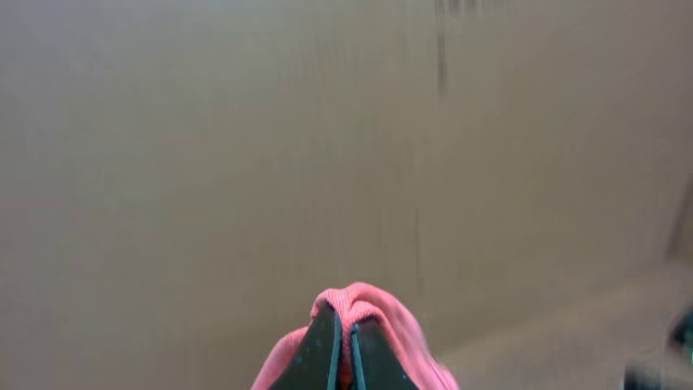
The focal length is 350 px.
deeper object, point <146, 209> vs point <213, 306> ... point <213, 306>
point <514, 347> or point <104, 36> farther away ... point <514, 347>
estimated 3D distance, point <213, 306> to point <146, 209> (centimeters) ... 17.6
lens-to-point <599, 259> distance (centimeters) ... 77.0
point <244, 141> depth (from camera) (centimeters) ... 42.0
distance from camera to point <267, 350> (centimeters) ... 58.2
